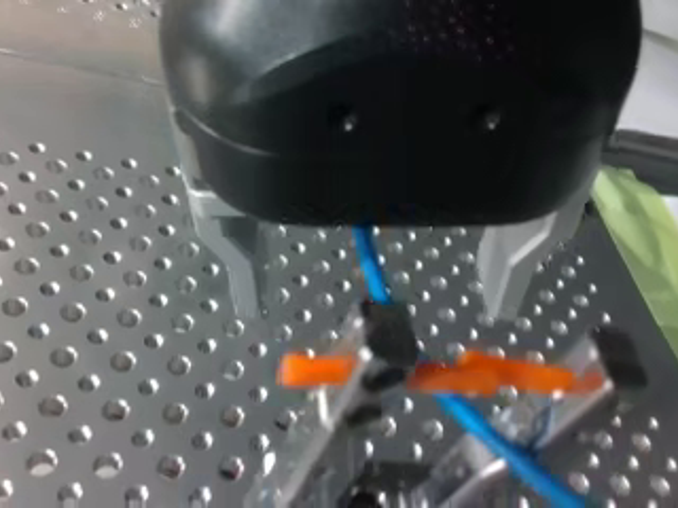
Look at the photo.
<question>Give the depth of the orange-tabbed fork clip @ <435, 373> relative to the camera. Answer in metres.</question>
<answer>0.065 m</answer>
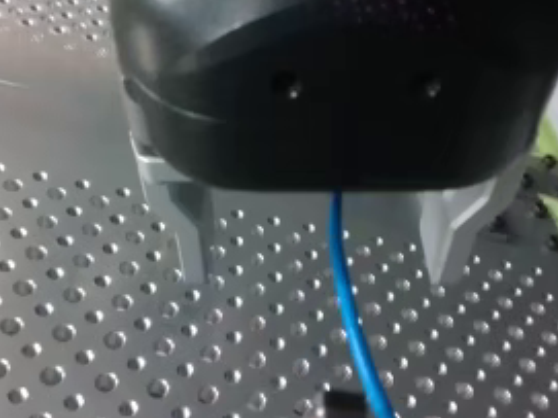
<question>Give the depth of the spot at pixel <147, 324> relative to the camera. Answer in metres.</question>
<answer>0.268 m</answer>
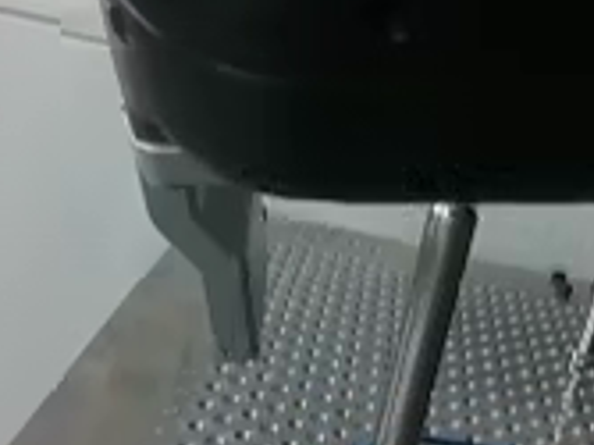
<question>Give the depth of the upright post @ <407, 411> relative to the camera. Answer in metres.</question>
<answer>0.267 m</answer>
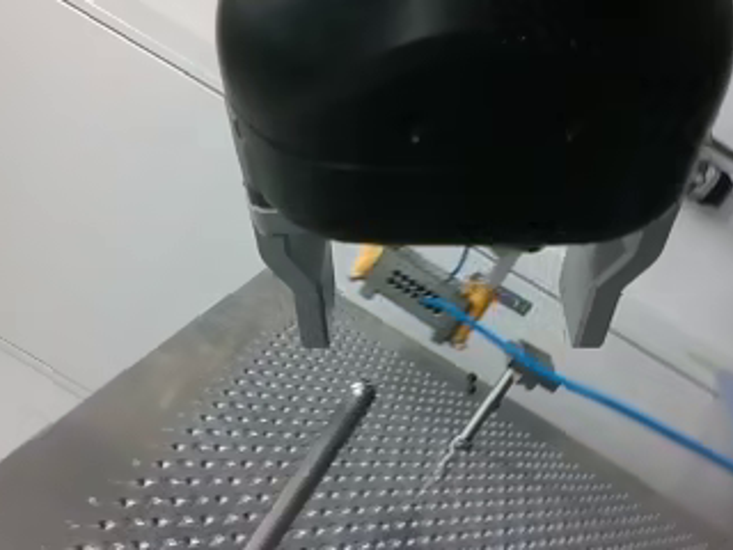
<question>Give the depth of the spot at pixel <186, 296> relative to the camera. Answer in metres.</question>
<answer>1.326 m</answer>
